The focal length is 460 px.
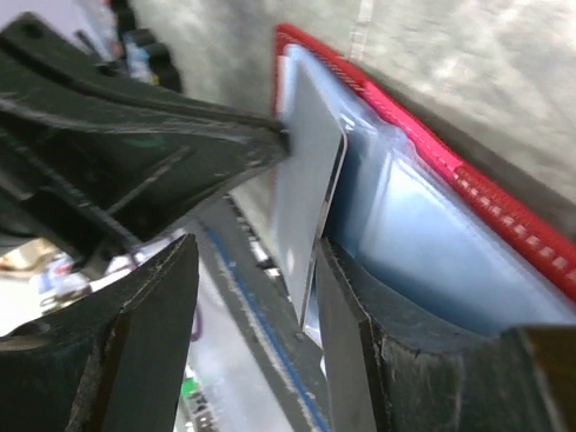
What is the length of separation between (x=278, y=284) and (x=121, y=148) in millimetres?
120

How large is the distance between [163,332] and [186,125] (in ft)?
0.292

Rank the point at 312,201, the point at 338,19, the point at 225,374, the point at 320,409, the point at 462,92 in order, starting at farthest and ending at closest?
the point at 225,374
the point at 320,409
the point at 312,201
the point at 338,19
the point at 462,92

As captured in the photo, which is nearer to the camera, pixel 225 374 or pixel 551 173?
pixel 551 173

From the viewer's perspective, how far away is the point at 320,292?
0.137m

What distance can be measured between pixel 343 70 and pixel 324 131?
0.020 meters

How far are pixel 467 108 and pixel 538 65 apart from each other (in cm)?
2.1

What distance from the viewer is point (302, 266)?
7.29 inches

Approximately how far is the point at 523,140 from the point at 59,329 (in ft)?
0.321

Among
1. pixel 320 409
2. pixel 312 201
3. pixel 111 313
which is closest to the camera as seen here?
pixel 111 313

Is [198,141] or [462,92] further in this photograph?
[198,141]

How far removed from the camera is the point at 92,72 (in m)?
0.179

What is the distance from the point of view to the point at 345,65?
0.141 m

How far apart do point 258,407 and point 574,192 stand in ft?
1.170

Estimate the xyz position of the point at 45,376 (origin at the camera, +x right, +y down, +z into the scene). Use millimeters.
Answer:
(-27, 18, 52)

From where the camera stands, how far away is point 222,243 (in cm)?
33.8

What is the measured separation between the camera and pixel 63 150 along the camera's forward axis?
0.179 metres

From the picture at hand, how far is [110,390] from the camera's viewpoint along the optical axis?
0.072 meters

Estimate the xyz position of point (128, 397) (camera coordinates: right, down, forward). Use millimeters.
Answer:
(-28, 32, 82)

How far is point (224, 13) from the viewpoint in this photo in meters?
0.211

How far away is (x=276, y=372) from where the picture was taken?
308mm

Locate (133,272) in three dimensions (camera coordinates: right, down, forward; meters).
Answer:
(-0.036, 0.013, 0.108)

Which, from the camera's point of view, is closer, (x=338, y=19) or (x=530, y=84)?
(x=530, y=84)
